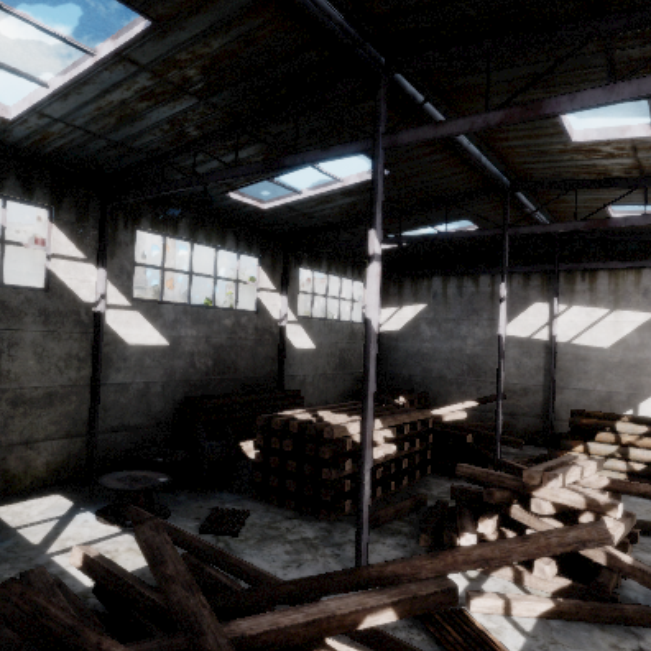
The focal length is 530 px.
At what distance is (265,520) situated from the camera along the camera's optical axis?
444 inches

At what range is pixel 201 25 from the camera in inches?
305

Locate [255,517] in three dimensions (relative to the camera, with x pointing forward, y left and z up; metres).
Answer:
(11.44, 1.58, -4.21)

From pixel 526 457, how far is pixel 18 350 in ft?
53.6

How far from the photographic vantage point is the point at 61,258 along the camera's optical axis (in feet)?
40.6

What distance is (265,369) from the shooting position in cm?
1931

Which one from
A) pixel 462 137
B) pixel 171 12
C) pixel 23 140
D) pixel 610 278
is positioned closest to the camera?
pixel 171 12

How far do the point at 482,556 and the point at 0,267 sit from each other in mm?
11216

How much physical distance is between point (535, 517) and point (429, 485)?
6.02 meters

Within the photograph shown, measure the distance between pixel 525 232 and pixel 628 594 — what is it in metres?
9.48

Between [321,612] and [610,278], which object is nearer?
[321,612]

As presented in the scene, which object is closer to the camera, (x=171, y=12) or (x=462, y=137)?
(x=171, y=12)

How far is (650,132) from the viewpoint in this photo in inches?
446

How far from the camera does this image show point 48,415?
12173 millimetres

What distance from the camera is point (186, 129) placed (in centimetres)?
1094

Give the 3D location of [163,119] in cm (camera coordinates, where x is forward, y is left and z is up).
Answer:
(1044, 333, 420)

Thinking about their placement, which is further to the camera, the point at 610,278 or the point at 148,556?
the point at 610,278

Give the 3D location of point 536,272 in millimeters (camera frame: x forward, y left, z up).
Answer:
(22946, -8621, 2215)

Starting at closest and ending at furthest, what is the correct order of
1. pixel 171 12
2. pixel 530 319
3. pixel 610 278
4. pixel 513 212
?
1. pixel 171 12
2. pixel 513 212
3. pixel 610 278
4. pixel 530 319

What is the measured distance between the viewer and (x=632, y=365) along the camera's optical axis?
69.1 feet

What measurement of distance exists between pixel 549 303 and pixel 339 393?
9457mm

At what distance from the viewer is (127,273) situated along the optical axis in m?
14.1

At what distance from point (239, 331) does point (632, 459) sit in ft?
41.8
